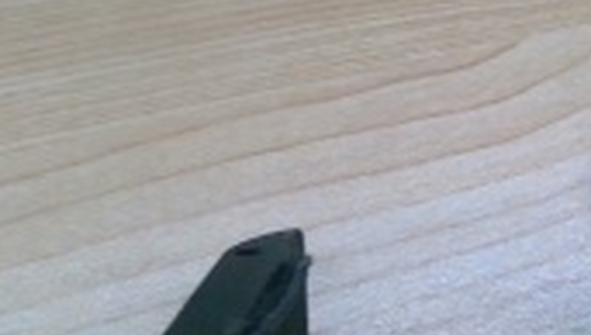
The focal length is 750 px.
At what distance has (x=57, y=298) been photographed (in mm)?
120

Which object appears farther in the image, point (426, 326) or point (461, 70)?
point (461, 70)

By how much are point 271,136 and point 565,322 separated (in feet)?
0.196

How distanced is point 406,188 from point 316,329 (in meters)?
0.030

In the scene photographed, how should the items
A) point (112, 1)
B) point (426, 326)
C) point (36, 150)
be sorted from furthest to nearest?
1. point (112, 1)
2. point (36, 150)
3. point (426, 326)

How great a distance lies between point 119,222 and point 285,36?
4.9 cm

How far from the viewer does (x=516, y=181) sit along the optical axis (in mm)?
124

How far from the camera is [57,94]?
146mm

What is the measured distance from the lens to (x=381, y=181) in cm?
12.7

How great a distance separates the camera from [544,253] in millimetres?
115

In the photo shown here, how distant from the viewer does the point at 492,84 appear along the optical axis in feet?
0.452

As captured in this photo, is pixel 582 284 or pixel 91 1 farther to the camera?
pixel 91 1

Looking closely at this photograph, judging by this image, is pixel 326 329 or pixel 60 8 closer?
pixel 326 329

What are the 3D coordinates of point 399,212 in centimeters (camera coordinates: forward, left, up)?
(12.3, -1.7, -0.7)

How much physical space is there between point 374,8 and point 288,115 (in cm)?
3.2

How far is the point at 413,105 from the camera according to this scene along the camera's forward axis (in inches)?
5.37

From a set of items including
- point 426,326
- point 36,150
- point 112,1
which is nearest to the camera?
point 426,326

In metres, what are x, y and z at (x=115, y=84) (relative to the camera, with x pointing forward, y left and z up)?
(0.146, 0.032, 0.015)

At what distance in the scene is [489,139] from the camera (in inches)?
5.12

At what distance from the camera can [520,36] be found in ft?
0.475

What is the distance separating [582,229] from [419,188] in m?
0.028

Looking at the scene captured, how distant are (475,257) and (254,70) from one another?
0.183ft

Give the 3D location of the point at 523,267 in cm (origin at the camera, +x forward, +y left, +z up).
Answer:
(11.4, -3.6, -1.6)
